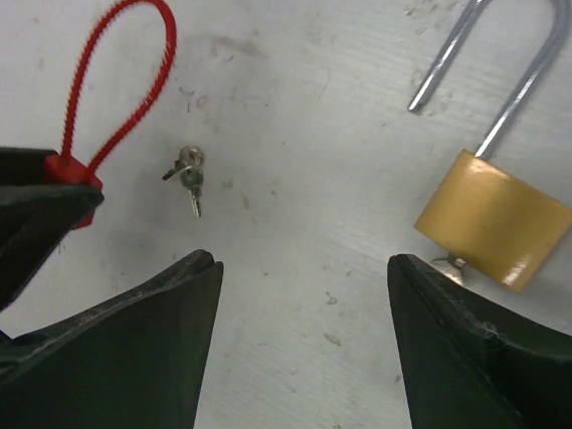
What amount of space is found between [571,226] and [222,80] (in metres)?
0.207

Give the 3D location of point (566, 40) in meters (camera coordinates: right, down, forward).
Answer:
(0.125, -0.078, 0.185)

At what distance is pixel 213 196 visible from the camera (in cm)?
28.3

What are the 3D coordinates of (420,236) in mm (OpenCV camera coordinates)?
(71, 12, 225)

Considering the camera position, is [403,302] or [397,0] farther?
[397,0]

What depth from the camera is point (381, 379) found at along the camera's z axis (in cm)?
24.4

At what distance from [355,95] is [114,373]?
195 millimetres

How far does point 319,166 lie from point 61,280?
244 millimetres

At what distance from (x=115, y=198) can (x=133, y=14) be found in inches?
5.04

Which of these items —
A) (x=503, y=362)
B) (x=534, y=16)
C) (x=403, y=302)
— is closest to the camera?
(x=503, y=362)

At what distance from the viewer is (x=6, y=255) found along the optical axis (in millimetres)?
215

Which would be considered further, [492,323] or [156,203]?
[156,203]

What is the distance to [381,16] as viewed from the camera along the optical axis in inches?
8.72

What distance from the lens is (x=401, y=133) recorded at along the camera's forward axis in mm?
223

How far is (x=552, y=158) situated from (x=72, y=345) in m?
0.204

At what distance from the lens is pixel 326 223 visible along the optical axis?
0.249 meters

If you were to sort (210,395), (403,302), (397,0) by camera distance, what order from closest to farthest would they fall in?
1. (403,302)
2. (397,0)
3. (210,395)

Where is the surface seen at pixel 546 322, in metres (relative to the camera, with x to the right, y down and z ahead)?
(0.125, 0.052, 0.202)

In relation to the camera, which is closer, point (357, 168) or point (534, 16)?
point (534, 16)

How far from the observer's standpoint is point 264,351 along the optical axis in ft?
0.914

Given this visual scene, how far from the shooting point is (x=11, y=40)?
1.171 ft

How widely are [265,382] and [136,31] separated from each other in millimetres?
247

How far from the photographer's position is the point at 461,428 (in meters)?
0.079
